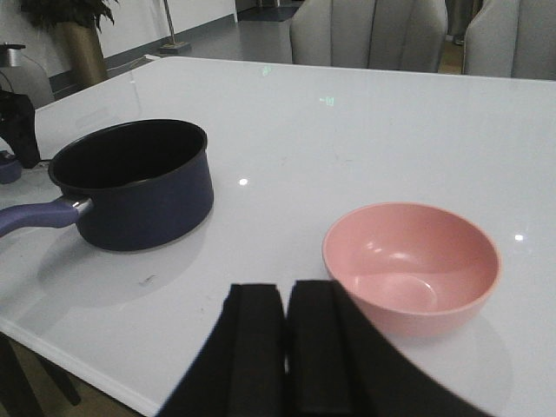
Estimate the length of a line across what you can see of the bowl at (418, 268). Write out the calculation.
Real size ≈ 12.9 cm
Edge pixels: (365, 206), (466, 321)
Size in pixels = √((466 - 365)² + (321 - 206)²) = 153 px
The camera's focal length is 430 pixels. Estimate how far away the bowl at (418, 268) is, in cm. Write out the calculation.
Depth = focal length · real size / size in pixels = 430 · 12.9 / 153 = 36.3 cm
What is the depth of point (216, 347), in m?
0.084
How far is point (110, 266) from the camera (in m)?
0.440
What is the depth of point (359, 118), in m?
0.729
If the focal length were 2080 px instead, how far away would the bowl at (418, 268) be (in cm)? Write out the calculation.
Depth = focal length · real size / size in pixels = 2080 · 12.9 / 153 = 175.4 cm
